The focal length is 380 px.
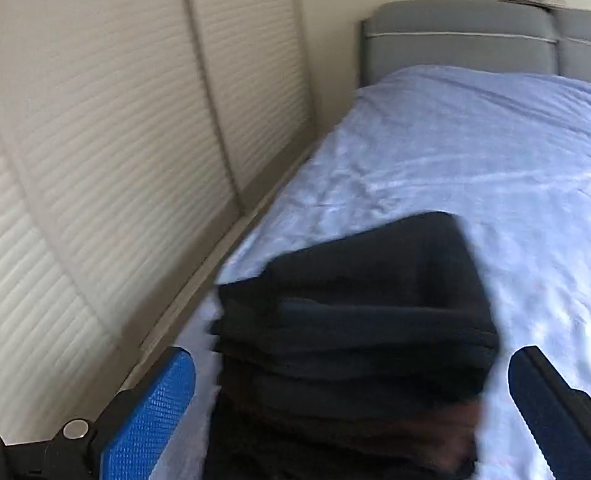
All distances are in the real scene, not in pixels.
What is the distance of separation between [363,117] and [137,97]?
31.32 inches

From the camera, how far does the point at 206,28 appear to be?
4.347 feet

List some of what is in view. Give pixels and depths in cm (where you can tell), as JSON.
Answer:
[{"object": "pale blue patterned bed sheet", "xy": [572, 206], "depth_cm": 65.0}, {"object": "cream slatted wardrobe doors", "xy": [17, 169]}]

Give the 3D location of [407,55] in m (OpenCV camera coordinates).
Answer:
(0.491, -0.854, 1.556)

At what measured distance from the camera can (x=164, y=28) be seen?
114.0cm

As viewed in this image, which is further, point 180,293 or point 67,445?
point 180,293

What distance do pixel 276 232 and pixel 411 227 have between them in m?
0.504

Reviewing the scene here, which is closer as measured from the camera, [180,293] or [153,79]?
[153,79]

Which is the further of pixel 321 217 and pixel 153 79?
pixel 153 79

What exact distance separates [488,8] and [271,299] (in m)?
1.789

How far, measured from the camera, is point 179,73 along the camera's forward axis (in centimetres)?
125.8

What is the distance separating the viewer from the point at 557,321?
1.495ft

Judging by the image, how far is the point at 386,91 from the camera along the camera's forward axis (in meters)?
1.430

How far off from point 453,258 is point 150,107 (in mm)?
1174

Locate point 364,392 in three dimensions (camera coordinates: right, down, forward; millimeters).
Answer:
(52, 121, 280)

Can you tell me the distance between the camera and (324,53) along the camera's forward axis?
2.028 meters

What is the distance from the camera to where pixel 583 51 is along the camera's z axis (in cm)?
119.3

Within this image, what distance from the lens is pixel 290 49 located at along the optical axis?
1.923m
